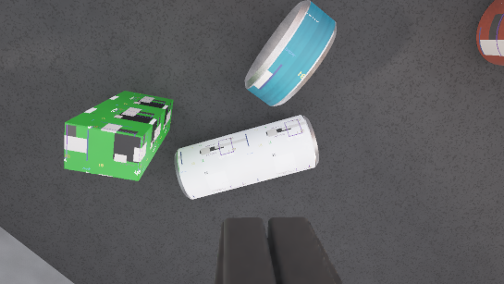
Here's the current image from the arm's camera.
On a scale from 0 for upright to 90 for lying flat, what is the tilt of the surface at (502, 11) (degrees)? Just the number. 0
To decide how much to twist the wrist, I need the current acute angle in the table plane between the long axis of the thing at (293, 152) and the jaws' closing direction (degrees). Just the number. 15
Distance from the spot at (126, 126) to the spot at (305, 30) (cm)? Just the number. 14.6
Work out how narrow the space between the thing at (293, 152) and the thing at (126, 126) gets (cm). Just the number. 1.8
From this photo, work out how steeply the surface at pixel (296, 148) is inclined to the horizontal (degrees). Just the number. 11
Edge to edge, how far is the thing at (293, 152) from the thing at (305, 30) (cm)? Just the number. 2.1
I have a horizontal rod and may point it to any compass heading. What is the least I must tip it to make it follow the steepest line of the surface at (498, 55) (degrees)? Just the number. 90
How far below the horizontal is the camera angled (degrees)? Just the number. 73
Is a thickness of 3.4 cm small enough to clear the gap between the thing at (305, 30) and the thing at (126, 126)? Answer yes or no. yes
